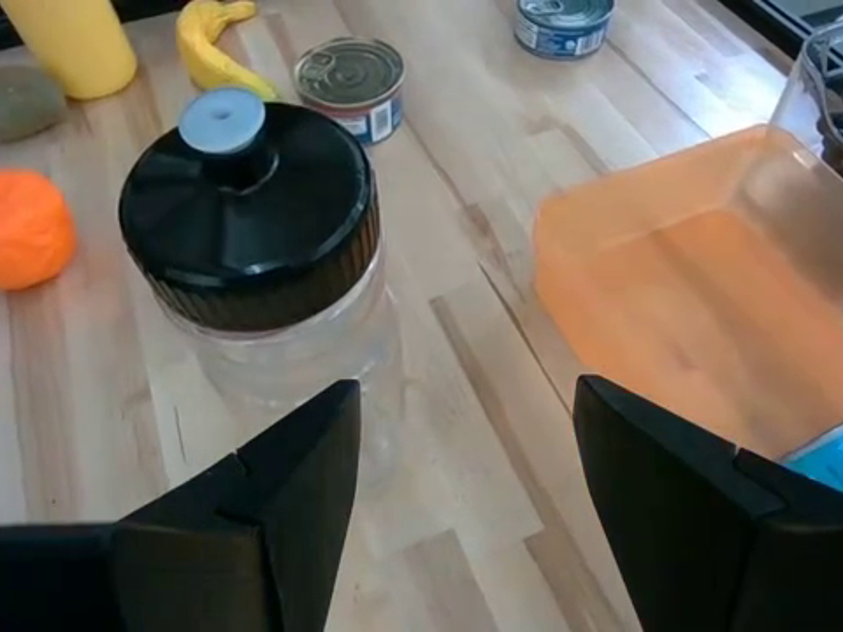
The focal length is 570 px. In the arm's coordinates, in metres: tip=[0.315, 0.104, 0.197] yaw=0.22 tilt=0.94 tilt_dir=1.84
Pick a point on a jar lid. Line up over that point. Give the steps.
Jar lid: at (250, 230)
Going straight down, the gripper lands at: (474, 574)
Gap right in the image ≈ -0.052 m
Gap up in the image ≈ 0.044 m
Image right, in the arm's axes = (cos(yaw), sin(yaw)) = (cos(0.22), sin(0.22)) = (0.976, 0.218)
Image up, in the arm's axes = (-sin(yaw), cos(yaw)) = (-0.218, 0.976)
Move = gap right × image right + gap up × image up = -0.052 × (0.976, 0.218) + 0.044 × (-0.218, 0.976) = (-0.060, 0.032) m
Target = tip + move = (0.315, 0.104) + (-0.060, 0.032) = (0.255, 0.136) m
Length of the move = √((-0.060)² + 0.032²) = 0.068 m
Lined up to begin with (within 0.02 m)? 0.068 ≥ 0.02, so no
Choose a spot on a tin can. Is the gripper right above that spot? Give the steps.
Tin can: at (348, 72)
Going straight down, the gripper lands at: (474, 574)
Gap right in the image ≈ -0.081 m
Gap up in the image ≈ 0.343 m
Image right, in the arm's axes = (cos(yaw), sin(yaw)) = (cos(0.22), sin(0.22)) = (0.976, 0.218)
Image up, in the arm's axes = (-sin(yaw), cos(yaw)) = (-0.218, 0.976)
Move = gap right × image right + gap up × image up = -0.081 × (0.976, 0.218) + 0.343 × (-0.218, 0.976) = (-0.154, 0.317) m
Target = tip + move = (0.315, 0.104) + (-0.154, 0.317) = (0.161, 0.421) m
Length of the move = √((-0.154)² + 0.317²) = 0.352 m
Lined up (within 0.02 m)? 0.352 ≥ 0.02, so no
